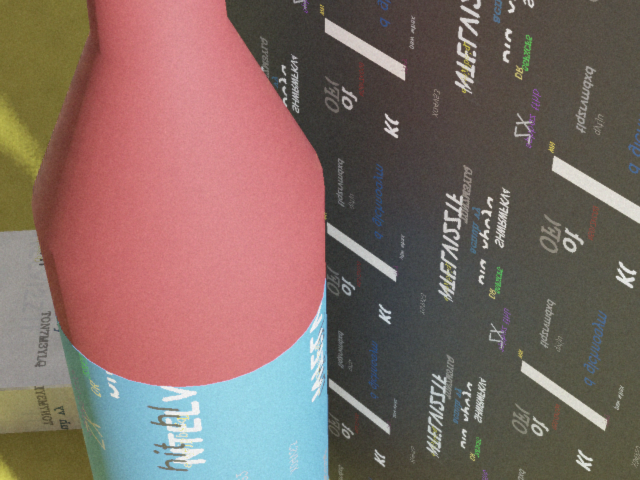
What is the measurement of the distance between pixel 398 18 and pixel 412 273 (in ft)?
0.28

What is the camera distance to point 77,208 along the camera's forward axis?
0.32 metres

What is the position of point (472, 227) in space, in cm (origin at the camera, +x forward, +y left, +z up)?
(35.4, -4.0, 0.3)

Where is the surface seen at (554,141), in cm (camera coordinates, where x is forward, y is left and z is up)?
(31.2, -5.4, 2.3)

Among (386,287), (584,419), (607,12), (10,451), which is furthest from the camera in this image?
(10,451)

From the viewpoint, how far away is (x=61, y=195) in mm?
328

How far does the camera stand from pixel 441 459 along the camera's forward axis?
0.43m

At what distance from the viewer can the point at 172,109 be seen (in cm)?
30.7

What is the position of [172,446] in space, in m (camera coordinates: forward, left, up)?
(0.370, 0.041, -0.057)

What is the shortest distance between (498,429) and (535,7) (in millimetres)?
150

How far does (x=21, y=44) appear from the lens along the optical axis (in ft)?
2.28

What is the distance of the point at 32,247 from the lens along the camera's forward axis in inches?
21.85

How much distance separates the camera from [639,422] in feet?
1.13

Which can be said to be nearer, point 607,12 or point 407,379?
point 607,12

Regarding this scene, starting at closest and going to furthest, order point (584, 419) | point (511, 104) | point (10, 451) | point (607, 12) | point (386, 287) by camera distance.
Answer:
point (607, 12), point (511, 104), point (584, 419), point (386, 287), point (10, 451)

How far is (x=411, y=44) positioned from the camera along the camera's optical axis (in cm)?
33.2

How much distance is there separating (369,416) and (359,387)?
0.01 metres

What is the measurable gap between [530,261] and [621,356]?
1.29 inches

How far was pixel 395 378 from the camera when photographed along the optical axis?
428 millimetres

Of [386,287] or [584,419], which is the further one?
[386,287]

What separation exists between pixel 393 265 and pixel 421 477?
0.306 feet

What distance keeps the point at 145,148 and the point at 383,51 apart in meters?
0.07

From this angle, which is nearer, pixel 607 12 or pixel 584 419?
pixel 607 12
